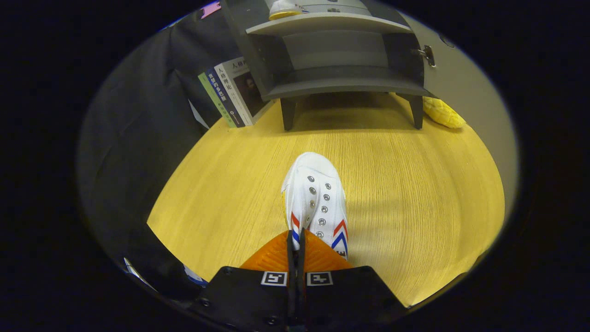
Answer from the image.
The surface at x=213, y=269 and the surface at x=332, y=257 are 9 in apart.
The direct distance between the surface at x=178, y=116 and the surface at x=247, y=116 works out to 20 in.
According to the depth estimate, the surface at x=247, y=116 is 15 in from the camera.
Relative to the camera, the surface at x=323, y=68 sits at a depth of 13 in.
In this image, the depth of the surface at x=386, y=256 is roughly 6 in.
